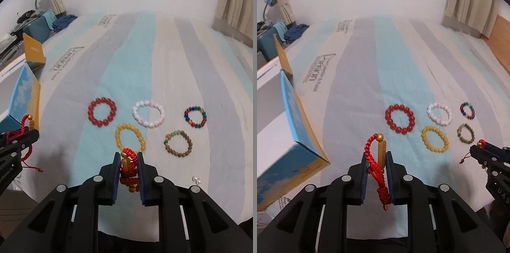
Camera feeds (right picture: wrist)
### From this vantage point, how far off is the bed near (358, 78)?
About 13.5 in.

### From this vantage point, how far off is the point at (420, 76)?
About 14.5 in.

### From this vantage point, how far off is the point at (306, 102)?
About 11.3 in.

